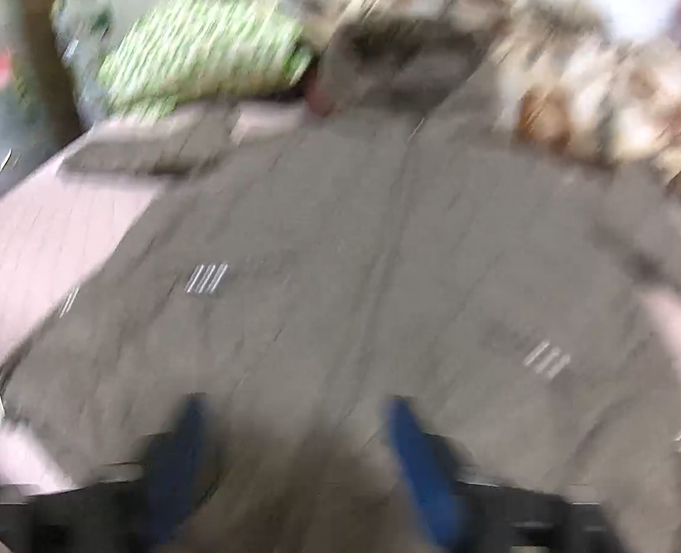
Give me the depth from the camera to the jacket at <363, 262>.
29.5 centimetres

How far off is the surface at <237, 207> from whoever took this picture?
35.8 centimetres

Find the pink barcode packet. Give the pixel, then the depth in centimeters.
Pink barcode packet not visible

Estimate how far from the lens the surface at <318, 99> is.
68.0 centimetres

